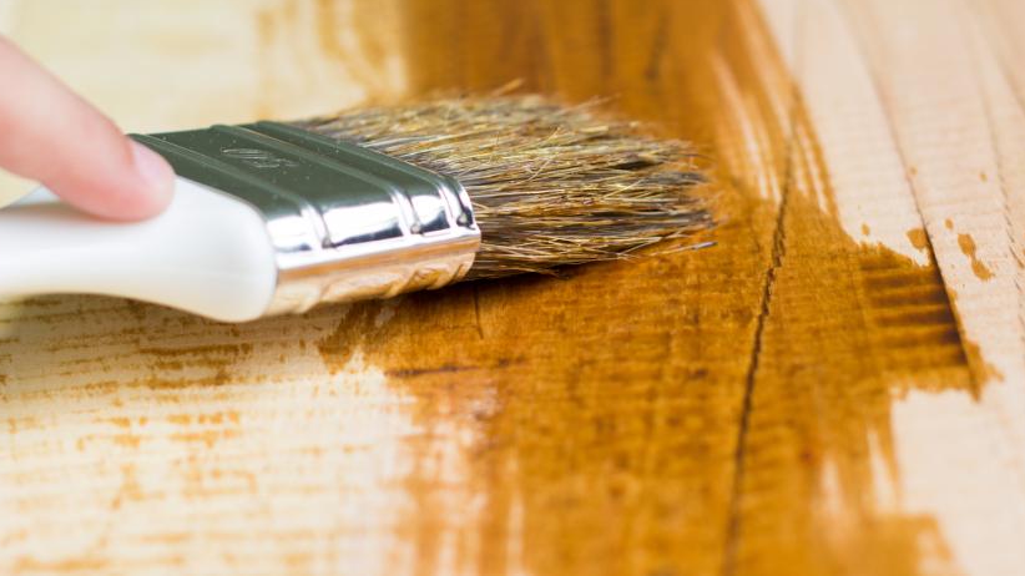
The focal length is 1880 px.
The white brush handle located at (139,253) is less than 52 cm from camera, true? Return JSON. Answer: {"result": true}
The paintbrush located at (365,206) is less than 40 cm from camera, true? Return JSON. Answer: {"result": true}
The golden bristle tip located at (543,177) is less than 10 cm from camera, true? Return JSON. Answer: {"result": false}
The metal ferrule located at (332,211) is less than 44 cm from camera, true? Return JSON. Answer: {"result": true}
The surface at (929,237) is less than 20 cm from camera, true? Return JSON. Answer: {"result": false}
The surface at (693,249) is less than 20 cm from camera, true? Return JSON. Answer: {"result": false}
